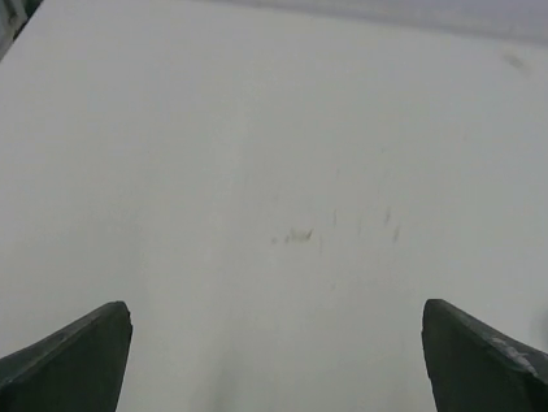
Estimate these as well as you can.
What's the z-distance of the point at 505,48 from the camera? -> Around 49.1 cm.
Between the point at 90,260 and the point at 304,92, which is nearer the lens? -> The point at 90,260.
Depth to the point at 53,311, please. -> Around 29.7 cm.
How far are the point at 304,92 and the point at 372,21 from each other? -> Around 13.1 cm.
Along the viewing direction, how far away is the point at 13,259? -> Around 31.8 cm.
